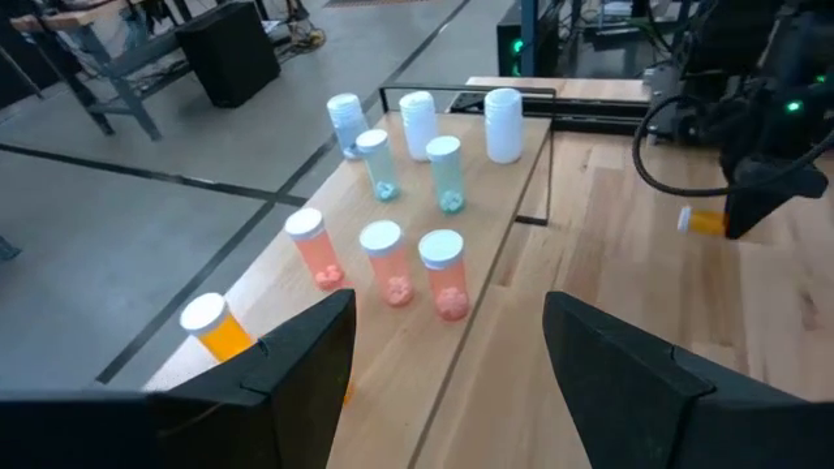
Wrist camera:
Does moving the white-capped orange pill bottle seen at (210, 323) a short way to the left in the image take it farther from the white cap seen at (441, 242)?
yes
Along the image's horizontal, which way should someone push the white-capped orange pill bottle seen at (210, 323) to move it toward the white-capped pink bottle seen at (381, 236), left or right?
right
